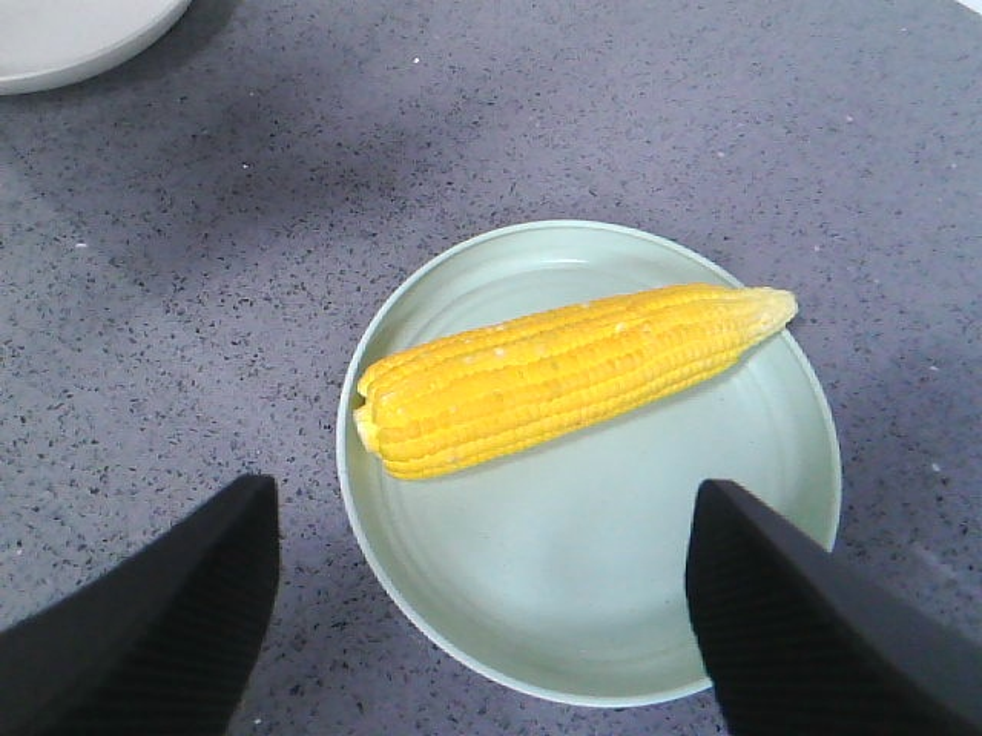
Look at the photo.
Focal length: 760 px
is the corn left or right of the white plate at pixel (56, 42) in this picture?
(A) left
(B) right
(B) right
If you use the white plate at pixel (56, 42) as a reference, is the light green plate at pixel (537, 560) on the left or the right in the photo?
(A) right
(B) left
(A) right
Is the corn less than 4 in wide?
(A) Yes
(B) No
(A) Yes
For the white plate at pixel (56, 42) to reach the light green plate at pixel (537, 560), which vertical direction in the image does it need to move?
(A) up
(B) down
(B) down
